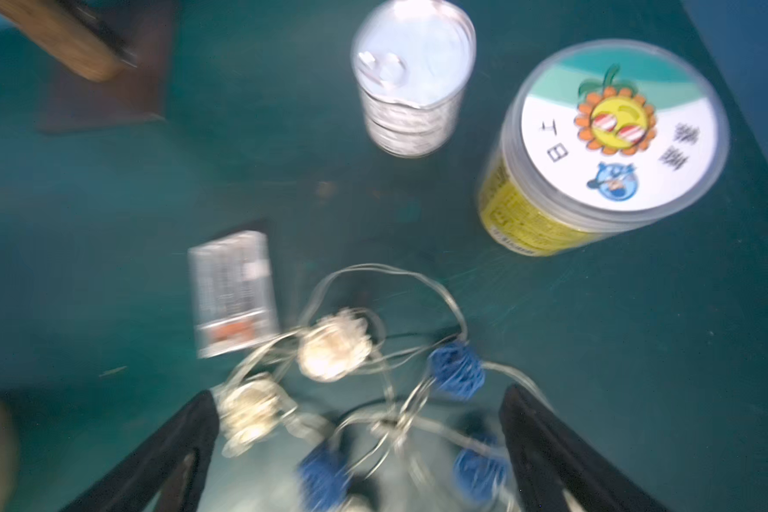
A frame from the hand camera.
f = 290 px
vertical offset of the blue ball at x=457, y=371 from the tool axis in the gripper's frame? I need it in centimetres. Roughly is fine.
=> 6 down
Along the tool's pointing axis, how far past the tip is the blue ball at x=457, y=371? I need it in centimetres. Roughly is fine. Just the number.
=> 8
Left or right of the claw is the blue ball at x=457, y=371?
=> right
